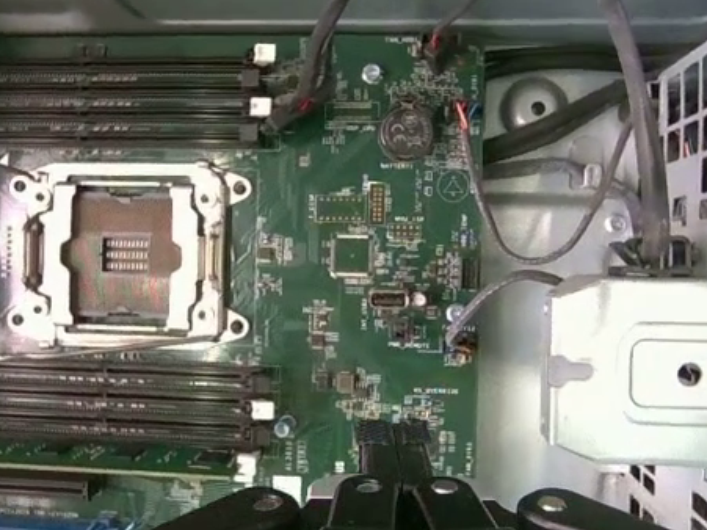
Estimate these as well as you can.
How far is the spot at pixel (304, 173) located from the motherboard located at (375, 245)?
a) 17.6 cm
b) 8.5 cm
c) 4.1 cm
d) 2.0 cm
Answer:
c)
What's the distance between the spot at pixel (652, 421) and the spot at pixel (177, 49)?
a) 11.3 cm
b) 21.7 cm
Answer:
b)
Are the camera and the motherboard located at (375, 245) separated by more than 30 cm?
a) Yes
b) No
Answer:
b)
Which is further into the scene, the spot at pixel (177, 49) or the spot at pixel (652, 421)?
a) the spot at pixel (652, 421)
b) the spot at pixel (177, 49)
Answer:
b)
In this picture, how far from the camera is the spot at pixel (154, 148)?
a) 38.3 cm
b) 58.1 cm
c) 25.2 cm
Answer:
c)
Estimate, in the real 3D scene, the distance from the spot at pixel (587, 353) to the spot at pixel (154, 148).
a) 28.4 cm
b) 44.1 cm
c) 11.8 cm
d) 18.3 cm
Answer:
d)
